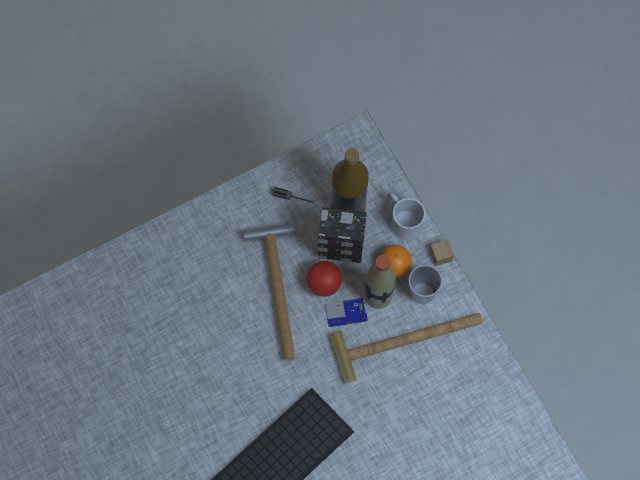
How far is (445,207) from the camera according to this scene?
4.741m

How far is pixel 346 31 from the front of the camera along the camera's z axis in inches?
193.16

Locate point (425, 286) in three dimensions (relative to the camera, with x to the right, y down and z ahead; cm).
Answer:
(22.8, 10.1, 387.2)

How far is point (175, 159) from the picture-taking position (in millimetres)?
4779

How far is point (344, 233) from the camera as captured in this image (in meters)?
3.757

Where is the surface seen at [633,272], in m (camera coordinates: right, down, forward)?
(0.820, 0.085, 4.686)

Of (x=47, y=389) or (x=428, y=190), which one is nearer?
(x=47, y=389)

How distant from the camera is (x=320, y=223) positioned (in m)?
3.764

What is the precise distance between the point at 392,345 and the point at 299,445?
0.292 m

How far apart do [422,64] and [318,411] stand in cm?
141.7

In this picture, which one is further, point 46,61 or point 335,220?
point 46,61

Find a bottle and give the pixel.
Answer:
(350, 183)

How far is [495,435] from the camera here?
377.0 cm

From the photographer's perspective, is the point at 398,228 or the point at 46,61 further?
the point at 46,61

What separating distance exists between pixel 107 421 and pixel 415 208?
2.645 ft

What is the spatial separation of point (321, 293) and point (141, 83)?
1260mm

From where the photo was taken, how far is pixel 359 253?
3.831 meters

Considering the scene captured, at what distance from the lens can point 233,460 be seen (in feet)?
12.250
